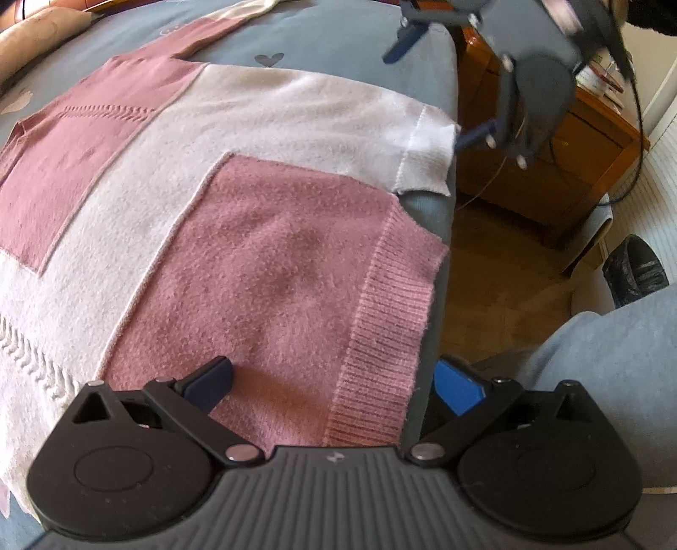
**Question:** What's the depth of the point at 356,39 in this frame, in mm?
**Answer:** The depth is 341 mm.

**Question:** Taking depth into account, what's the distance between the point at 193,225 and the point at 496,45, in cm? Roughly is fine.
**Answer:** Roughly 24 cm in a straight line.

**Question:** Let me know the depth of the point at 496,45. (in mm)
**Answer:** Close to 154 mm.

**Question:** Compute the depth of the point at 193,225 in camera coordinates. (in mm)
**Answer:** I'd say 173 mm.

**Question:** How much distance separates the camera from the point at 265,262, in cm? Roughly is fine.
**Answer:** Maybe 17 cm.

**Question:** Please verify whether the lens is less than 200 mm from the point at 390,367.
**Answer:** Yep.

